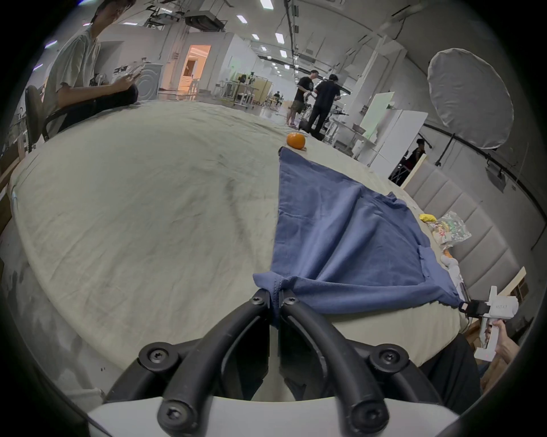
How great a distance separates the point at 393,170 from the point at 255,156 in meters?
2.969

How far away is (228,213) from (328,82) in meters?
3.891

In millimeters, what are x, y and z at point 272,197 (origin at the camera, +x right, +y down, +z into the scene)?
(-2, -36, 270)

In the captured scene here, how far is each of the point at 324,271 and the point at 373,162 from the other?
381.0 cm

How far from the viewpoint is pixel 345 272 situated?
0.191 meters

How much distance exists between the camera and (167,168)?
0.747 feet

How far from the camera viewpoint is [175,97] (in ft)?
11.222

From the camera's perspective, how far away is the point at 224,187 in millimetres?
243

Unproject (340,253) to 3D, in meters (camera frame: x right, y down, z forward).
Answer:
(0.092, 0.047, 0.208)

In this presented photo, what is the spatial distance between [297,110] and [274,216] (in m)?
4.236

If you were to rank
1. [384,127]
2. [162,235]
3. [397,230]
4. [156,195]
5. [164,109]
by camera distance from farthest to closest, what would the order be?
[384,127]
[164,109]
[397,230]
[156,195]
[162,235]

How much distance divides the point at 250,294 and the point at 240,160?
0.905 ft

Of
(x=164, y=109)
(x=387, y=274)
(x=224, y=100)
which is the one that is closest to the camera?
(x=387, y=274)

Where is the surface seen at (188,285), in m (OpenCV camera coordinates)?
(-0.076, 0.059, 0.125)

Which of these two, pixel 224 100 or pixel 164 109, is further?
pixel 224 100

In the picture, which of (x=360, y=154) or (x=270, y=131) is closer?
(x=270, y=131)

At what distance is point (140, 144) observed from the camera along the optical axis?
25.0cm

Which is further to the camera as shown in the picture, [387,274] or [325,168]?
[325,168]

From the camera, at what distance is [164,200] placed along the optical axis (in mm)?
181

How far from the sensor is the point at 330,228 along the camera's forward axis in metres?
0.239

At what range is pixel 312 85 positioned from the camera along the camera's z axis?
2.926m

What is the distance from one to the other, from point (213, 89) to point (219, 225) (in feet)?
23.854

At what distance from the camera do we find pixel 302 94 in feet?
10.227
